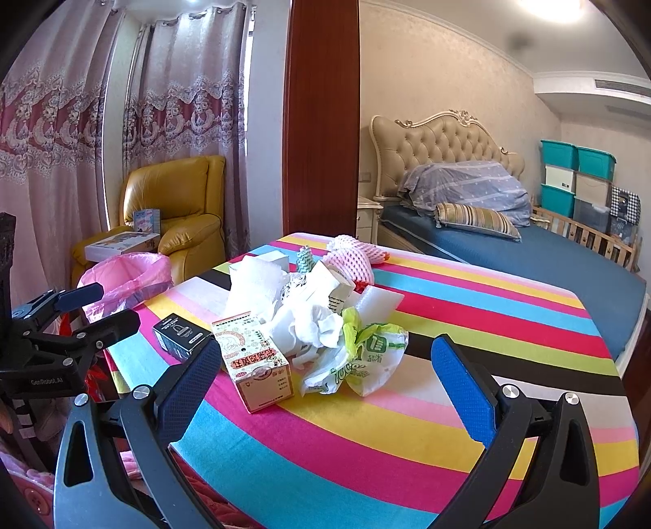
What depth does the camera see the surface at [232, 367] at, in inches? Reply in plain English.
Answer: Along the camera's viewing axis, the surface at [232, 367] is 8 in out.
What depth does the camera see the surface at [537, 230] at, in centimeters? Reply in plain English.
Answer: Along the camera's viewing axis, the surface at [537, 230] is 161 cm out.
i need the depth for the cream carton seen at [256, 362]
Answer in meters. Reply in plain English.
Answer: From the viewpoint of this photo, the cream carton seen at [256, 362] is 0.21 m away.
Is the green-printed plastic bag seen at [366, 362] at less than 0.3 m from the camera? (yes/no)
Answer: yes
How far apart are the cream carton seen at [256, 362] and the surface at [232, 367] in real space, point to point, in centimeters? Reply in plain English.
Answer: The cream carton seen at [256, 362] and the surface at [232, 367] are 2 cm apart.
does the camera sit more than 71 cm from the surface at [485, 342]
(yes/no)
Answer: no
